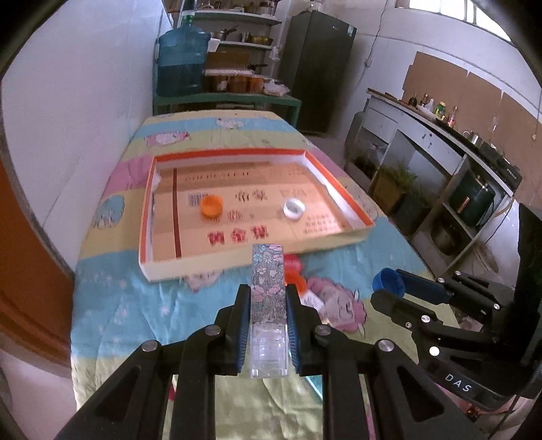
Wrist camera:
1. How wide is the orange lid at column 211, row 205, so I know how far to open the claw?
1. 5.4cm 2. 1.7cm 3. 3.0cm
3
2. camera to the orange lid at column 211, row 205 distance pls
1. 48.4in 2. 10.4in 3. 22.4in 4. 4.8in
2
